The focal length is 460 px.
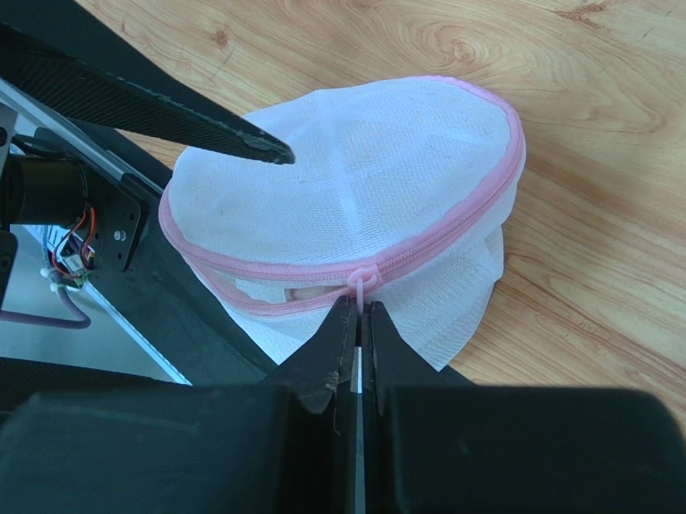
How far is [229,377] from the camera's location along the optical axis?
0.365m

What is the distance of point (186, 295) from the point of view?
391mm

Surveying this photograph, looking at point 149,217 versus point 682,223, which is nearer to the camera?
point 682,223

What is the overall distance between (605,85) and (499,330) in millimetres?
139

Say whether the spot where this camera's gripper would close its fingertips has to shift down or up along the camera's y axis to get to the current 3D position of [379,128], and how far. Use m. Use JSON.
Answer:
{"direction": "up", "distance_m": 0.067}

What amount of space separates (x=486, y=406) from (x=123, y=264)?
447mm

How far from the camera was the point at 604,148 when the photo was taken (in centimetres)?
22.5

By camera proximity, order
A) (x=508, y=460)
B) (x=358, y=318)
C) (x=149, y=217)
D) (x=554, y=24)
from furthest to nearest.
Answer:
(x=149, y=217), (x=554, y=24), (x=358, y=318), (x=508, y=460)

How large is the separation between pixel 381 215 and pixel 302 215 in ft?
0.090

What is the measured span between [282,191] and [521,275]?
0.486 ft

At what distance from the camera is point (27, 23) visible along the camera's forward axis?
98mm

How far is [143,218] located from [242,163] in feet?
0.872

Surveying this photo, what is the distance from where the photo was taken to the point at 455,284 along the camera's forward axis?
0.170m

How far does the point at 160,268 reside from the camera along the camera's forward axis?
1.339 feet

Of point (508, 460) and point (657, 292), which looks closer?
point (508, 460)

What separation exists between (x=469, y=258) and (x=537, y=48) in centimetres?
14.6

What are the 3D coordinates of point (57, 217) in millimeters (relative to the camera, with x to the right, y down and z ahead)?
(-260, -36, 429)

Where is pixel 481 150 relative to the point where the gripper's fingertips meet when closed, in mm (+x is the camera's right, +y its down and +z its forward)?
(45, -55, 16)

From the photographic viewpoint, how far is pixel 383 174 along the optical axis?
6.44 inches

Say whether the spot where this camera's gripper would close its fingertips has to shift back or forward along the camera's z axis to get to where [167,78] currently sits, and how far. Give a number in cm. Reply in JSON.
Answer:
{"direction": "back", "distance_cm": 3.4}

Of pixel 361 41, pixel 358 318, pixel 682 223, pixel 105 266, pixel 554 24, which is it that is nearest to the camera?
pixel 358 318

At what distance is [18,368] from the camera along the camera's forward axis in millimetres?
129

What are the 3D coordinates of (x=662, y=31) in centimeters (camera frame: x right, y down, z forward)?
(15.2, -10.7, 21.0)

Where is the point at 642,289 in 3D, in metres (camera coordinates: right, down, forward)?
(0.147, 0.016, 0.218)

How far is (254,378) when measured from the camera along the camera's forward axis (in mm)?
351

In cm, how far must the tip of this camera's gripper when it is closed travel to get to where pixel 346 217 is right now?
3.1

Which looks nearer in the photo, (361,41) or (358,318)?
(358,318)
